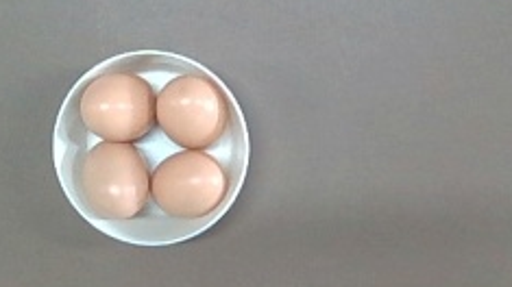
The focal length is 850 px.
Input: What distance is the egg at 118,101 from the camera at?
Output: Around 504 mm.
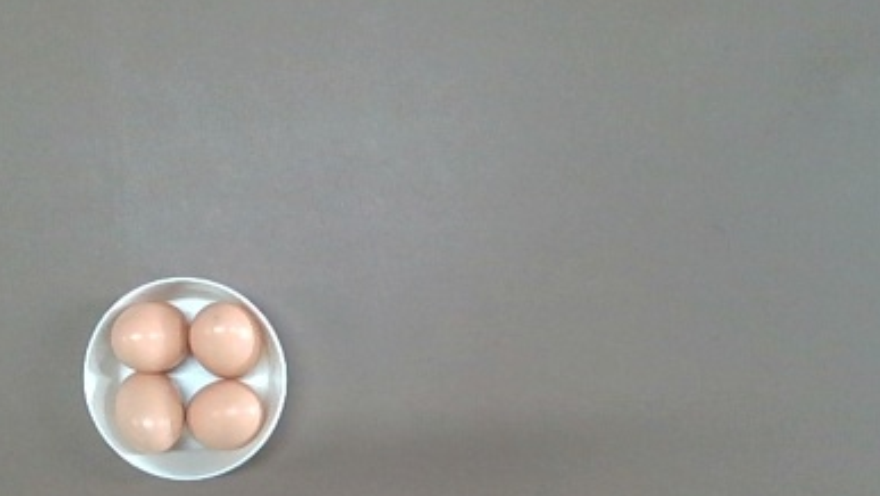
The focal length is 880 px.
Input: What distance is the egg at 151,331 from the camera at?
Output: Around 507 mm.
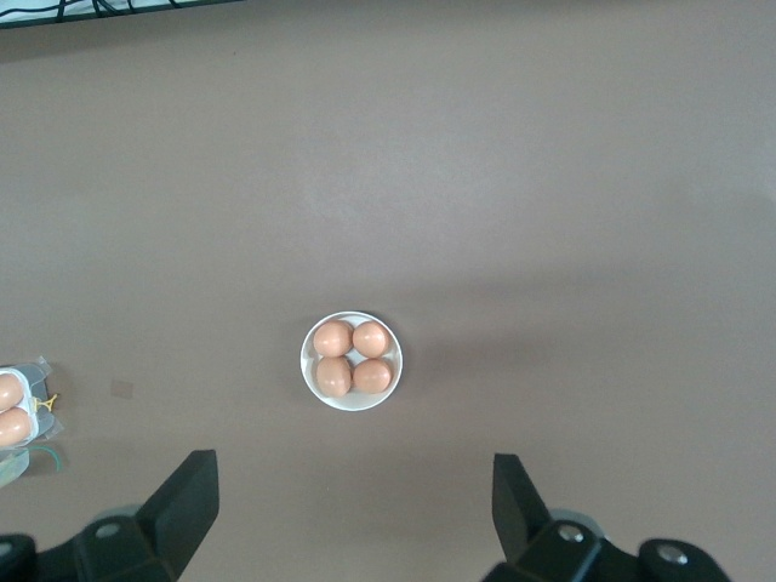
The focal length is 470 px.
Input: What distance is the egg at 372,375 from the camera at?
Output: Around 549 mm.
